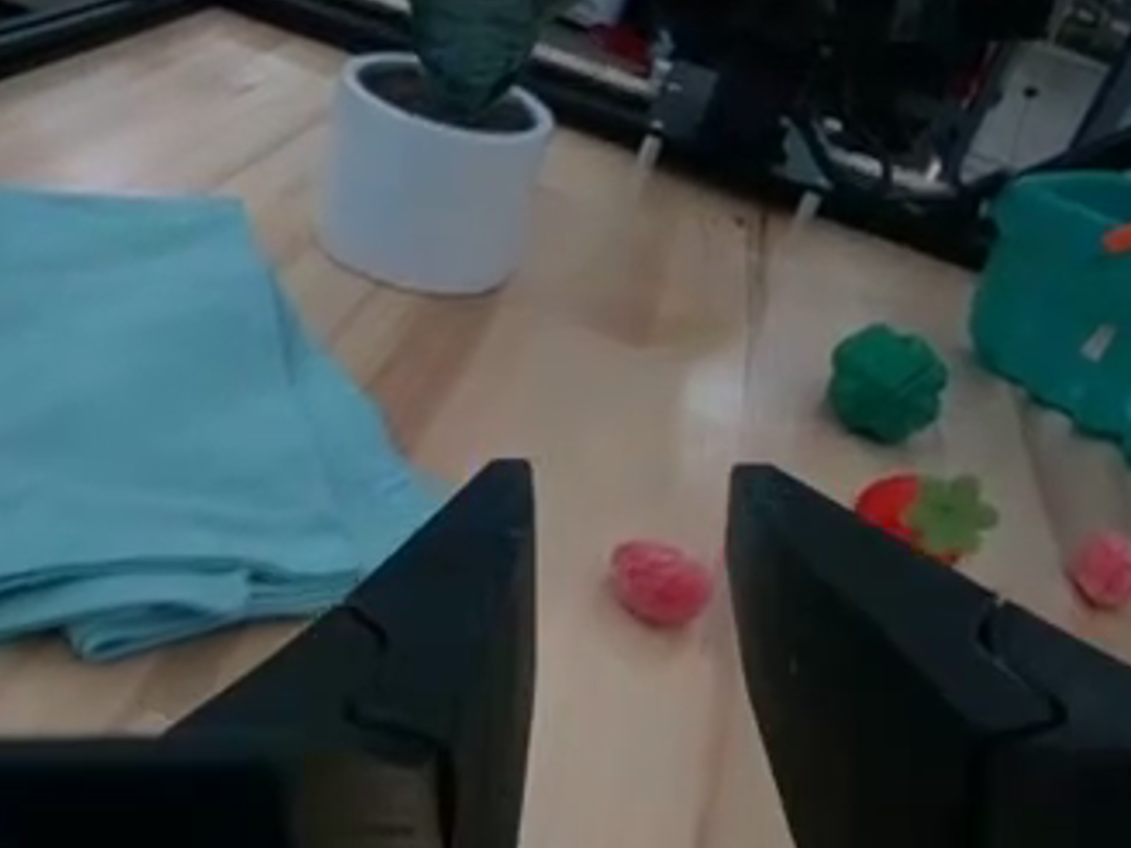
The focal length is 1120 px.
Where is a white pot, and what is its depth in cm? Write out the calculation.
Pixel: (429, 180)
Endpoints: (332, 154), (530, 200)
Size in pixels = sqrt((530 - 332)**2 + (200 - 154)**2) = 203 px
Physical size ~ 8.6 cm
Depth = focal length * physical size / size in pixels = 1120 * 8.6 / 203 = 47.4 cm
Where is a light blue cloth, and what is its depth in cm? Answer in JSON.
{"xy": [129, 487], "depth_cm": 30.6}
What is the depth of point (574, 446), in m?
0.41
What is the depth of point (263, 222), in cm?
49.6
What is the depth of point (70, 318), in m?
0.37
